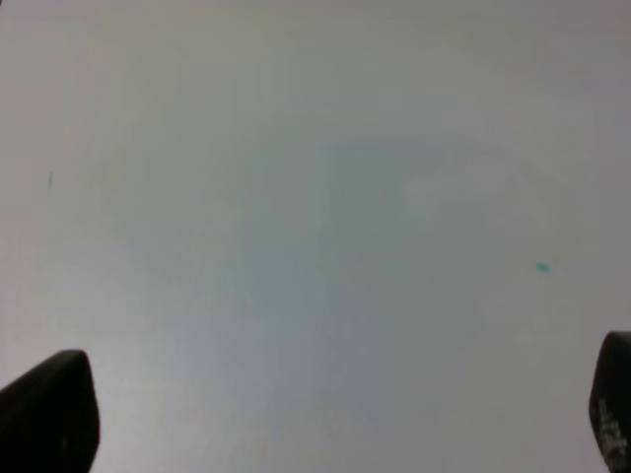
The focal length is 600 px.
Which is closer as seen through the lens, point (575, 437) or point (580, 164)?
point (575, 437)

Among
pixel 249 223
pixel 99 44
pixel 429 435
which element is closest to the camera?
pixel 429 435

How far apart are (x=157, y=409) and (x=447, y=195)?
0.232 m

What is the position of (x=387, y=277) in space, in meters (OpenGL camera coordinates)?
(0.047, -0.027, -0.382)

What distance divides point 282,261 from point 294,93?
14.5cm

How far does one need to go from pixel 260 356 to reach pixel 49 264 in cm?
14.5

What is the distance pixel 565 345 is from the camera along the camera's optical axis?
0.364 metres

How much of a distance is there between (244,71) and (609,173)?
27.9 centimetres

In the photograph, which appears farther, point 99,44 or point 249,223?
point 99,44

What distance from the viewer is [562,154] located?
0.437m

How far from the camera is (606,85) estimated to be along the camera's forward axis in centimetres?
47.3

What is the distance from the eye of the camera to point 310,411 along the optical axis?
338mm

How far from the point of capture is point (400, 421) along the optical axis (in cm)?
33.7

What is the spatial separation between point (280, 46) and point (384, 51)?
83 mm

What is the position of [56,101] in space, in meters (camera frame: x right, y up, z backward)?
(-0.188, 0.097, -0.442)

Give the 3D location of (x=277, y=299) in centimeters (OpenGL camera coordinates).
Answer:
(-2.3, -4.0, -37.1)

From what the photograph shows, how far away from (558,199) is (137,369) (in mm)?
297

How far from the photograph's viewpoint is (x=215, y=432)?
33.0cm

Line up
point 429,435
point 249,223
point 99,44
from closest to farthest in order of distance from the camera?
point 429,435 < point 249,223 < point 99,44

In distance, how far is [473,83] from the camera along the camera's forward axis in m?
0.469

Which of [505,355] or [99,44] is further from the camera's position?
[99,44]

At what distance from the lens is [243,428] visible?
13.05 inches

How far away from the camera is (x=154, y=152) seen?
423mm
